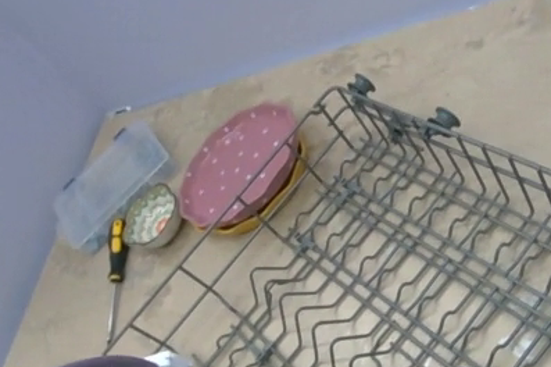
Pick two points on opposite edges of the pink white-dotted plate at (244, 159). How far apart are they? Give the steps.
True size ≈ 19.6 cm
Opposite edges: (189, 219), (294, 114)
Size in the image = √((294 − 189)² + (219 − 114)²) = 148 px
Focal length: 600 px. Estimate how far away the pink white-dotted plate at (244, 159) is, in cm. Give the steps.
Distance from the camera = focal length × true size / size in the image = 600 × 19.6 / 148 = 79.5 cm
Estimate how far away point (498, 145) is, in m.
0.641
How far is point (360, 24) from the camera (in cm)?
84.6
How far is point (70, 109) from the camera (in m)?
1.094
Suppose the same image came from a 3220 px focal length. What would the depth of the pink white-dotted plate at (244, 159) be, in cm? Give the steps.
Distance from the camera = focal length × true size / size in the image = 3220 × 19.6 / 148 = 426.4 cm
